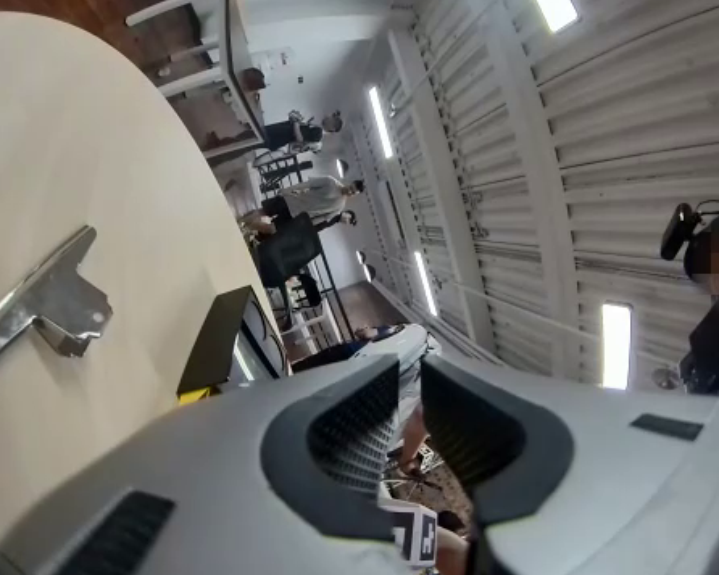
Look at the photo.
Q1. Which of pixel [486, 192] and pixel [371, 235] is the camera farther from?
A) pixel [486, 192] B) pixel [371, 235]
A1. B

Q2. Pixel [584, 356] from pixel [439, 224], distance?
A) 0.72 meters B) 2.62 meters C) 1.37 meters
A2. B

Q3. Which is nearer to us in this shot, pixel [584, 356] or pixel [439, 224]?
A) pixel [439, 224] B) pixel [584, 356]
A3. B

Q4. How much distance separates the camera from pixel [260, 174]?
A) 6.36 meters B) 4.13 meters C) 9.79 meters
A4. B

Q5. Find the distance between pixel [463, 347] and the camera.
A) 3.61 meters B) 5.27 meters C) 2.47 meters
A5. A

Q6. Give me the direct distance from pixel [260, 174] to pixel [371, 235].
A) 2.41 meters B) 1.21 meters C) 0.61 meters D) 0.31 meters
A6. A

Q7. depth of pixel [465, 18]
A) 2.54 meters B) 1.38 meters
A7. B

